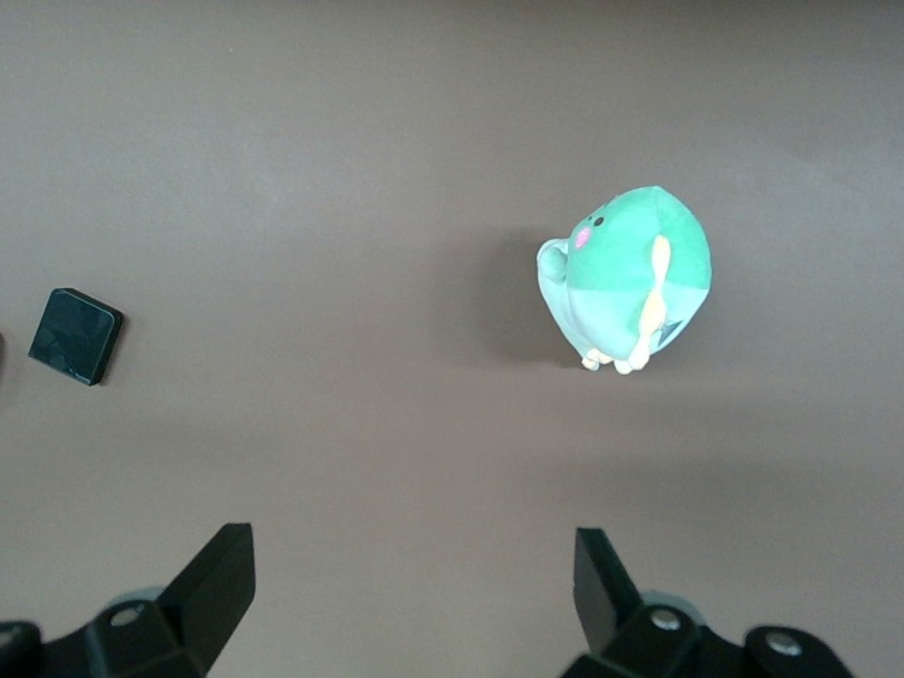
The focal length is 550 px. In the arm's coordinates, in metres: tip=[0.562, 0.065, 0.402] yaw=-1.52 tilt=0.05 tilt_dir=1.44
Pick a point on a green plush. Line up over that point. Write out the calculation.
Green plush: at (623, 283)
Going straight down, the gripper lands at: (459, 356)
Error right in the image ≈ 0.121 m
Error up in the image ≈ 0.074 m
Image right, in the arm's axes = (cos(yaw), sin(yaw)) = (cos(-1.52), sin(-1.52)) = (0.051, -0.999)
Image up, in the arm's axes = (-sin(yaw), cos(yaw)) = (0.999, 0.051)
Move = error right × image right + error up × image up = 0.121 × (0.051, -0.999) + 0.074 × (0.999, 0.051) = (0.080, -0.117) m
New position = tip + move = (0.562, 0.065) + (0.080, -0.117) = (0.642, -0.052) m
Distance to move = √(0.080² + (-0.117)²) = 0.142 m
Lined up before moving (within 0.02 m)? 0.142 ≥ 0.02, so no
